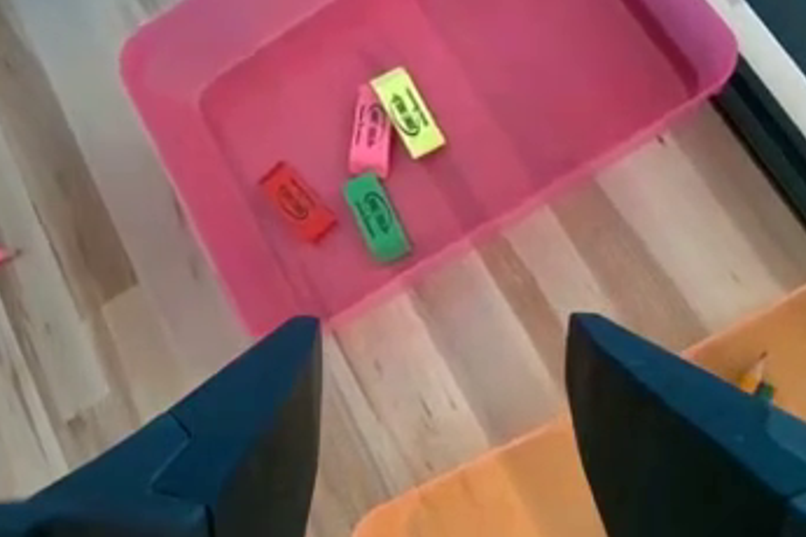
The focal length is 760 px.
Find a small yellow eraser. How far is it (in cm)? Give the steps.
Position in the image: (395, 87)
Endpoints: (387, 74), (431, 154)
Apparent size = √((431 − 387)² + (154 − 74)²) = 91 px
Actual size ≈ 5.0 cm
Depth = focal length × actual size / apparent size = 760 × 5.0 / 91 = 41.8 cm
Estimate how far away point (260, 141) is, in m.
0.441
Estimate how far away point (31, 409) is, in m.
0.446
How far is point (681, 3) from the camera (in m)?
0.348
